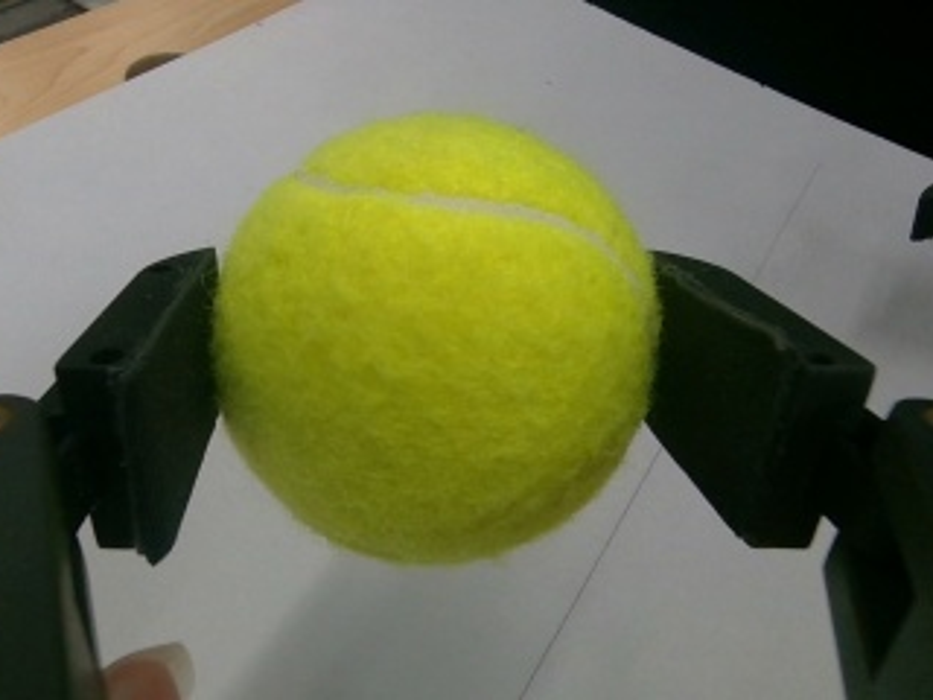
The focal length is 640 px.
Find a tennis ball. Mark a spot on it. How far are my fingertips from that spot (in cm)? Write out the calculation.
Where the fingertips would meet: pixel (415, 322), depth ≈ 10.8 cm
Tennis ball: pixel (435, 322), depth ≈ 8.0 cm
Ahead = object depth − fingertip depth = 8.0 − 10.8 = -2.8 cm
Right of the fingertips ≈ 0.1 cm
Down from the fingertips ≈ 0.1 cm
Distance = √(ahead² + right² + down²) = √((-2.8)² + 0.1² + 0.1²) = 2.8 cm
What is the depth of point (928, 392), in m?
0.265
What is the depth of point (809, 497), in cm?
8.1
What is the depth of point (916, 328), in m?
0.288
